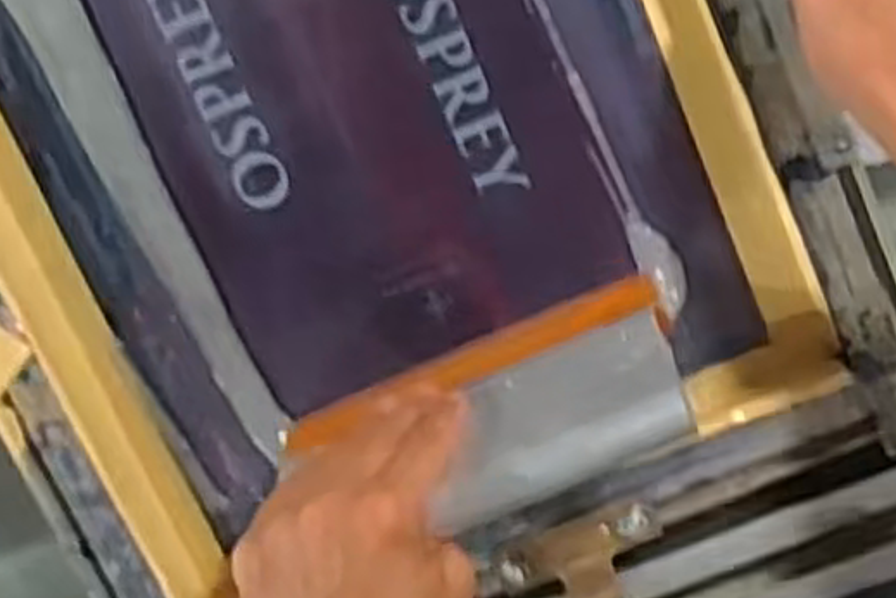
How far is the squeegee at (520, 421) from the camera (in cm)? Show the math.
Endpoints: (287, 454), (656, 294)
Physical span: about 17.8 cm
Span in pixels = sqrt((656 - 287)^2 + (454 - 294)^2) = 402 px
Focal length: about 1210 px
Distance from the camera = focal length * physical span / span in pixels = 1210 * 17.8 / 402 = 53.6 cm
